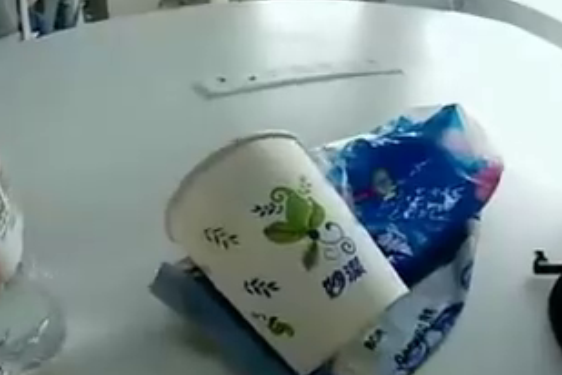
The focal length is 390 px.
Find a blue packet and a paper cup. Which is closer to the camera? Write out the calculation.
Blue packet: at (413, 184), depth ~ 21.1 cm
Paper cup: at (284, 244), depth ~ 12.8 cm
Comparison: 12.8 < 21.1
Answer: paper cup
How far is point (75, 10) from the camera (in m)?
1.917
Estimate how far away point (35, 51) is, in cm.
58.0
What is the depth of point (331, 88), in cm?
40.2
